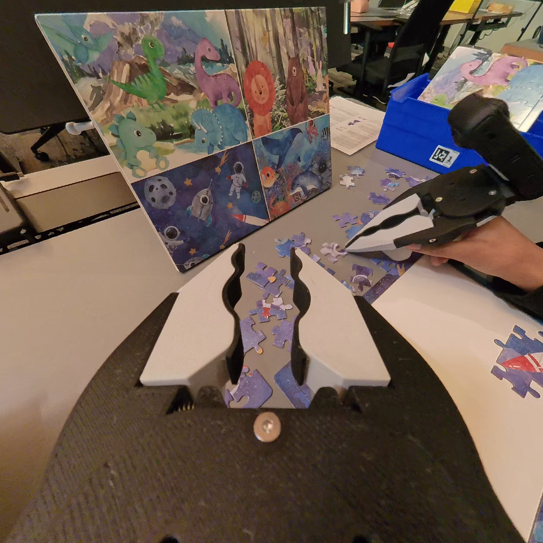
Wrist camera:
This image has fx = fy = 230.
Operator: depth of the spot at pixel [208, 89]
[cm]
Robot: 22.9 cm
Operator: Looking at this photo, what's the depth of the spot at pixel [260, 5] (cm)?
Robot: 25.7 cm
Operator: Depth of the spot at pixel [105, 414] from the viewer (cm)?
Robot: 5.6 cm
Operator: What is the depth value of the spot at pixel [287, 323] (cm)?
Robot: 25.2 cm
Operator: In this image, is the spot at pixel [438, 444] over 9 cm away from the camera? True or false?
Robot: false
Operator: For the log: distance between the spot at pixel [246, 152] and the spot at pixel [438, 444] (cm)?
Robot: 30.1 cm
